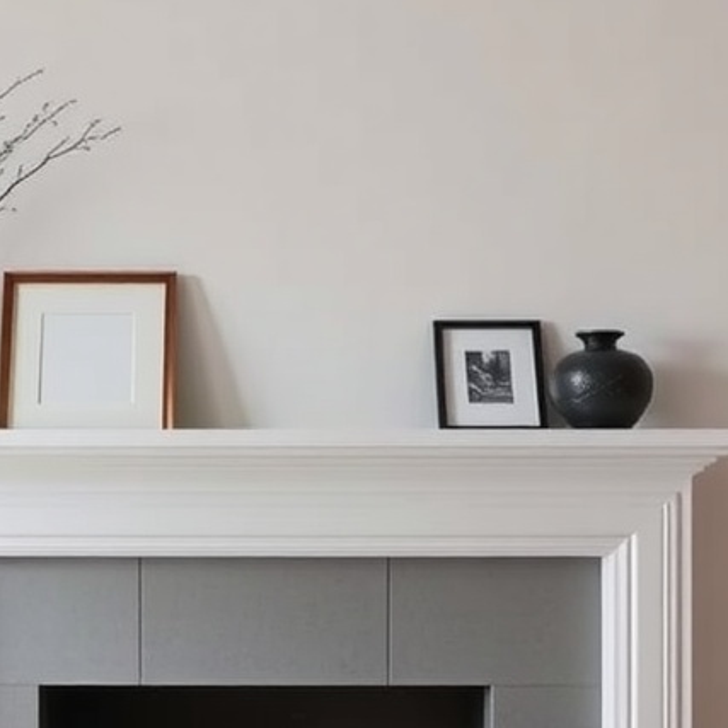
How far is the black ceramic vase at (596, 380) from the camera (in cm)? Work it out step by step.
Edge pixels: (550, 380), (653, 380)
Real size ≈ 19.0 cm
Size in the image = 653 - 550 = 103 px
Focal length ≈ 1390 px
Distance from the camera = focal length · real size / size in the image = 1390 · 19.0 / 103 = 256.4 cm
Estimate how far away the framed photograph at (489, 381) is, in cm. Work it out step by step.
Edge pixels: (435, 375), (544, 375)
Real size ≈ 21.3 cm
Size in the image = 544 - 435 = 109 px
Distance from the camera = focal length · real size / size in the image = 1390 · 21.3 / 109 = 271.6 cm
